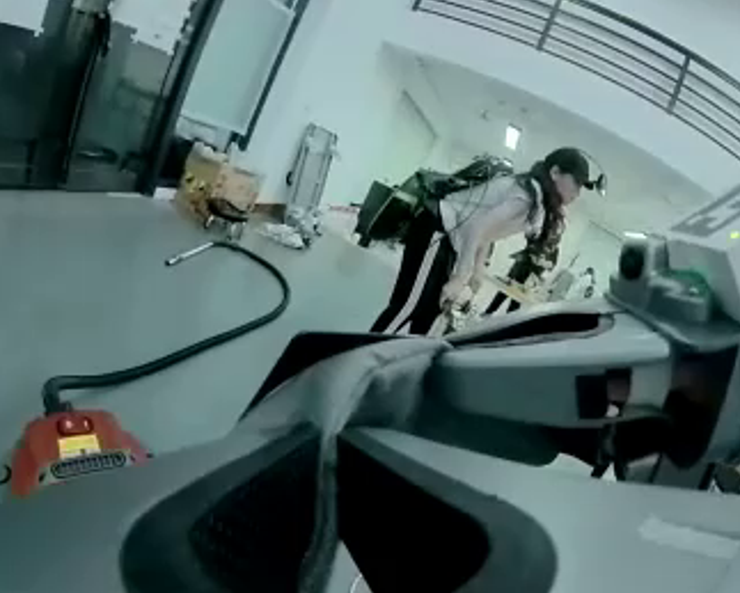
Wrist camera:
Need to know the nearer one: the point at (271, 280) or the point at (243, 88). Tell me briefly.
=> Closer: the point at (271, 280)
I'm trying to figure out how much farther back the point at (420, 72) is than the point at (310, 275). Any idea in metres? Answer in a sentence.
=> The point at (420, 72) sits 1.98 m further back.
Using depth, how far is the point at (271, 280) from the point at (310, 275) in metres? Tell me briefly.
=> Straight line: 0.47 m.
